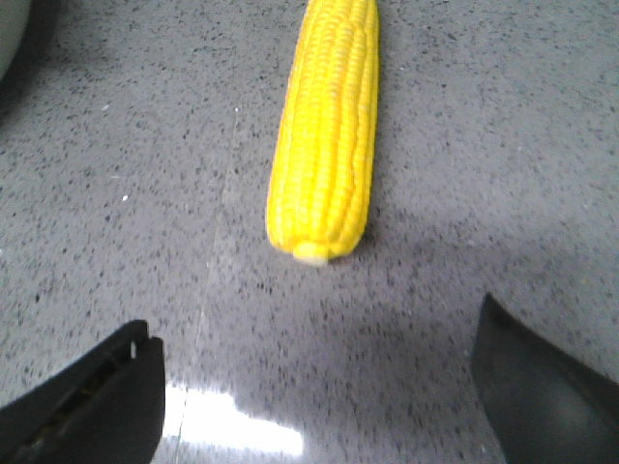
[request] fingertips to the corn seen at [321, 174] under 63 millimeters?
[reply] no
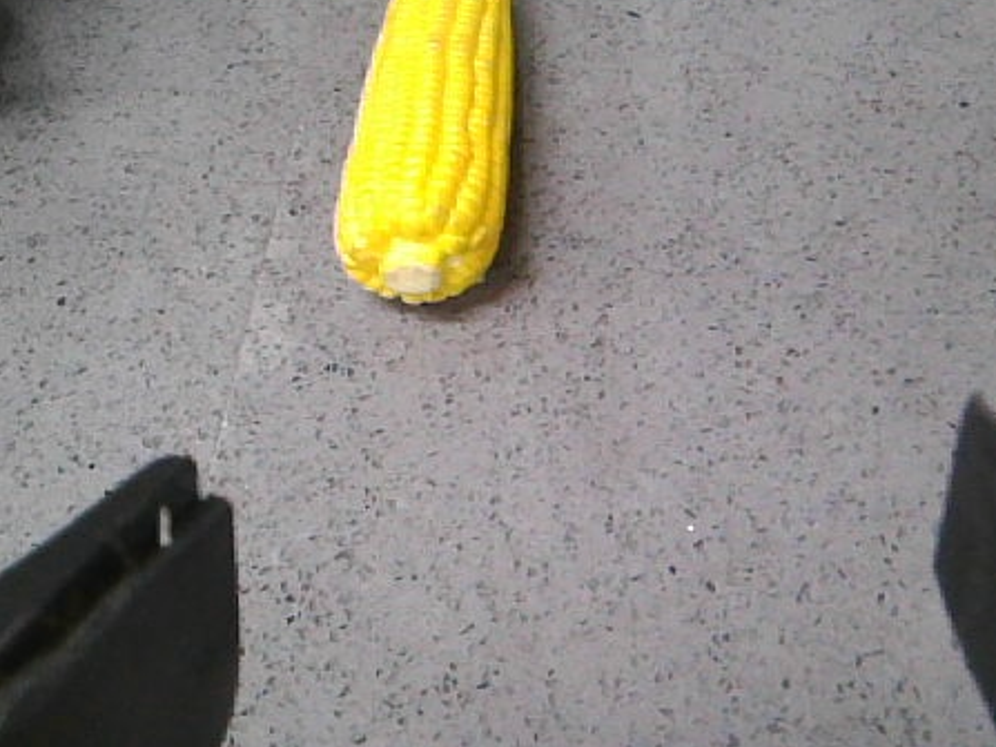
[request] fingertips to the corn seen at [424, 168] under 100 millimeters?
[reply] no
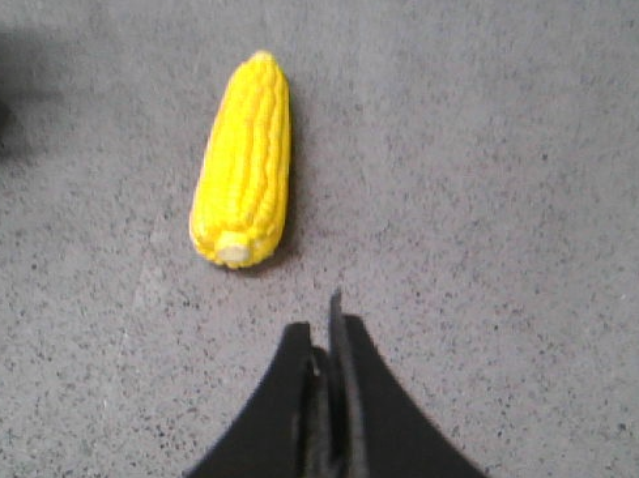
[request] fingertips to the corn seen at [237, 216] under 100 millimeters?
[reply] no
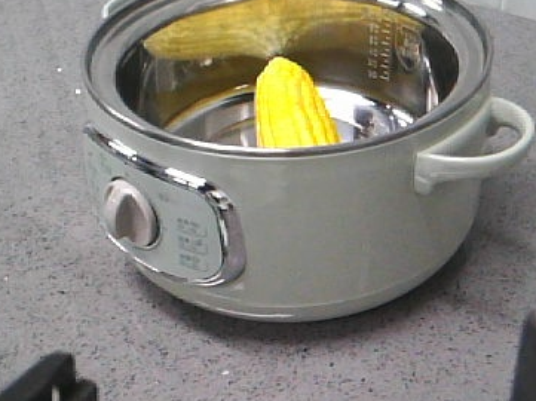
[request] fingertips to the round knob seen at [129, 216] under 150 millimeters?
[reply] no
